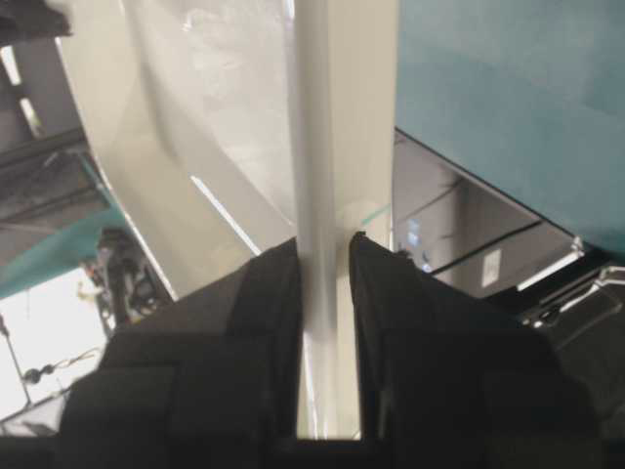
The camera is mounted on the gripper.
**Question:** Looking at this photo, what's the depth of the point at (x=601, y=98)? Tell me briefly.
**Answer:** It's about 56 cm away.

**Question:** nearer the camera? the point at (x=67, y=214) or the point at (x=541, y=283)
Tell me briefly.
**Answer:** The point at (x=541, y=283) is closer to the camera.

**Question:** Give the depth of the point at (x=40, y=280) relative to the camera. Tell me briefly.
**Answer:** Depth: 349 cm.

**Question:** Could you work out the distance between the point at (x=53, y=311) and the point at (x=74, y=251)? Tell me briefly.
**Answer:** Approximately 39 cm.

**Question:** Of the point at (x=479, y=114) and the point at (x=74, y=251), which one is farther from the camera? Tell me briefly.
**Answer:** The point at (x=74, y=251) is the farther one.

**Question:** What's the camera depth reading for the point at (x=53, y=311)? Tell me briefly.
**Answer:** Approximately 364 cm.

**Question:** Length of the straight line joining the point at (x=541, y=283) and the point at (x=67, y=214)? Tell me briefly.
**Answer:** About 329 cm, straight-line.

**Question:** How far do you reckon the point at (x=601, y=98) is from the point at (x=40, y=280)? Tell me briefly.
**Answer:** 342 cm or so.

